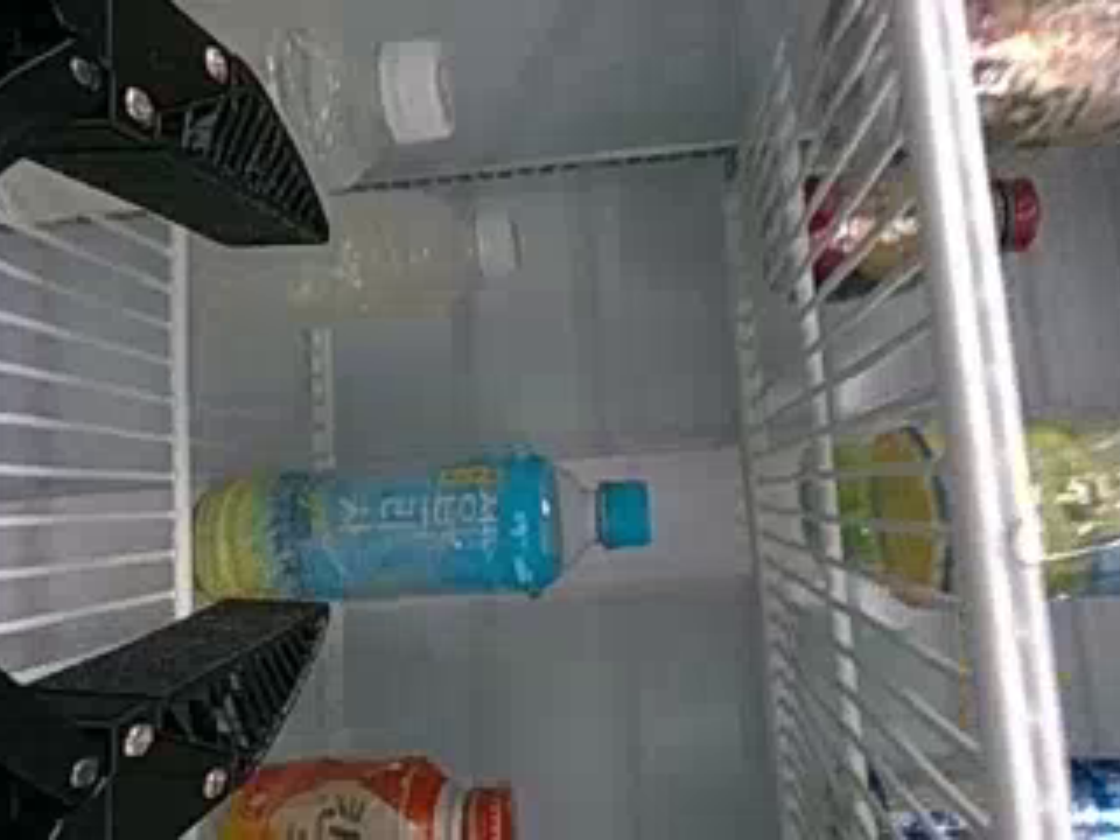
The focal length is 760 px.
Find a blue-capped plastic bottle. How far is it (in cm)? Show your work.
Pixel: (481, 526)
Opposite edges: (199, 536), (650, 520)
Size in pixels = √((650 − 199)² + (536 − 520)²) = 451 px
True size ≈ 20.1 cm
Depth = focal length × true size ÷ size in pixels = 760 × 20.1 ÷ 451 = 33.9 cm
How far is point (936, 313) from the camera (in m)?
0.16
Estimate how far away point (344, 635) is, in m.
0.50
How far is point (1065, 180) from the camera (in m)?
0.51
